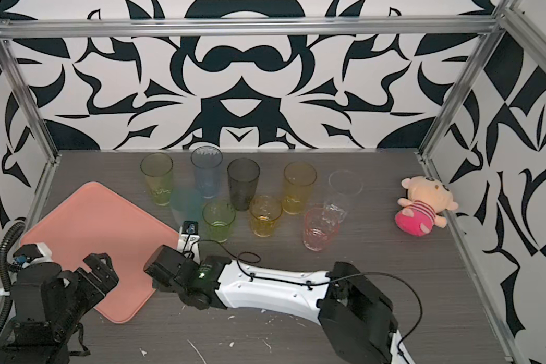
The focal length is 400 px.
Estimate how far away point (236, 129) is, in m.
1.235
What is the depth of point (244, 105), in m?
1.156
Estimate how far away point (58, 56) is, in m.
1.047
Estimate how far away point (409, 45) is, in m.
1.025
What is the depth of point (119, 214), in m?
1.102
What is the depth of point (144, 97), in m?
1.135
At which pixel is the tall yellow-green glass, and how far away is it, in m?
(156, 167), 1.015 m
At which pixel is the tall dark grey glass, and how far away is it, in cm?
(243, 173), 102.2 cm
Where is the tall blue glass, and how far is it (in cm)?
(206, 160), 106.6 cm
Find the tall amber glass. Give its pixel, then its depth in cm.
(299, 176), 100.5 cm
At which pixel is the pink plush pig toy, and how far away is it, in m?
(426, 202), 1.040 m
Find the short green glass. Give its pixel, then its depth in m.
(217, 215), 1.051 m
